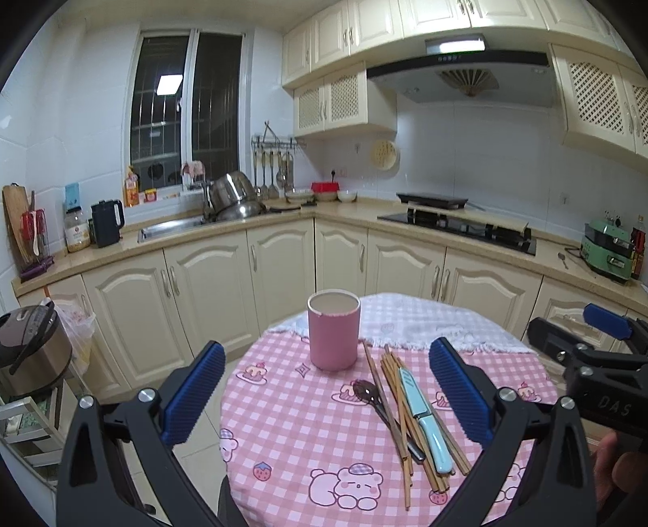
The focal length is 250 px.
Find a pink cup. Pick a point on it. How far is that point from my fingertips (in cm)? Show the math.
Where the fingertips would meet: pixel (326, 336), depth ~ 13.1 cm
Pink cup: pixel (333, 329), depth ~ 34.7 cm
Ahead = object depth - fingertip depth = 34.7 - 13.1 = 21.6 cm
Right of the fingertips ~ 1.0 cm
Down from the fingertips ~ 4.8 cm
Total distance = sqrt(ahead**2 + right**2 + down**2) = sqrt(21.6**2 + 1.0**2 + 4.8**2) = 22.1 cm
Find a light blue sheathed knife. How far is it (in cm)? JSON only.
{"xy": [423, 422], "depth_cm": 25.7}
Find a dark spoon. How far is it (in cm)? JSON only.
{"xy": [366, 394], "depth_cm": 32.5}
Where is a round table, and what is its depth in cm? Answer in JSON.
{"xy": [283, 437], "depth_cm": 25.8}
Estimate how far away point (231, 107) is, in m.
1.45
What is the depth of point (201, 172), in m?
1.26
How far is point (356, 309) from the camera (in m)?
0.35
